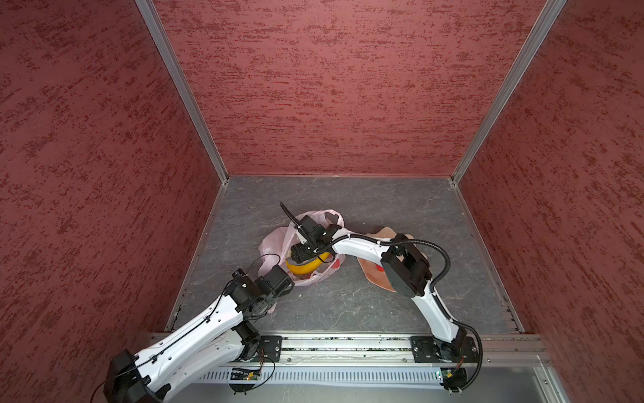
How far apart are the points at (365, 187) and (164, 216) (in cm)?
83.5
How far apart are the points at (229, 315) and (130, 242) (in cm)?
41.3
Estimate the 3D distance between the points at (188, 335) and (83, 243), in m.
0.35
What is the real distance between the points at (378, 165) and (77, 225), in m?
1.07
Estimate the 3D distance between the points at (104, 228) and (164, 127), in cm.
38.4
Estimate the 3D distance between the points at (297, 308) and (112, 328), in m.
0.50
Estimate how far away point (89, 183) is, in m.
0.56
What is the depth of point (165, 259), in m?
0.83
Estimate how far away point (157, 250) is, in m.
0.79
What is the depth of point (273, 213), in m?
1.10
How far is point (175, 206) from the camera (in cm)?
88.7
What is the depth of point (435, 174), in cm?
127.1
